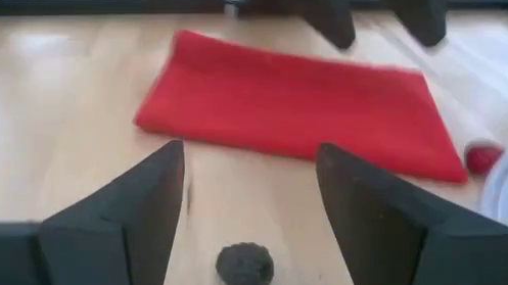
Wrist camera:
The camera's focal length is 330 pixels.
the red cherry located at (482,152) forward separation from fingertips along the gripper's pointing direction (cm): 10.0
the red cherry located at (482,152) L-R distance from jaws (cm; use signs: + is right): +16.2
